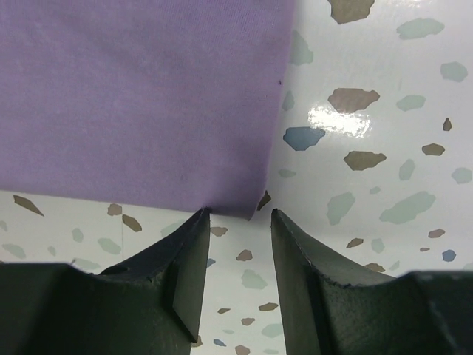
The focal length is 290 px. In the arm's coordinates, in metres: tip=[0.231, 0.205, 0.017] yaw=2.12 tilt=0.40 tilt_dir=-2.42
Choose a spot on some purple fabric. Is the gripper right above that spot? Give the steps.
Purple fabric: at (142, 103)
Where the gripper would land: (241, 208)
Offset right in the image ≈ -0.043 m
Offset up in the image ≈ 0.057 m
Image right, in the arm's axes = (cos(yaw), sin(yaw)) = (cos(2.12), sin(2.12)) = (-0.522, 0.853)
Image up, in the arm's axes = (-sin(yaw), cos(yaw)) = (-0.853, -0.522)
Move = offset right · image right + offset up · image up = -0.043 · (-0.522, 0.853) + 0.057 · (-0.853, -0.522) = (-0.026, -0.066) m
Goal = tip + move = (0.231, 0.205) + (-0.026, -0.066) = (0.205, 0.139) m
Length of the move = √((-0.026)² + (-0.066)²) = 0.071 m
Lined up (within 0.02 m)? 0.071 ≥ 0.02, so no
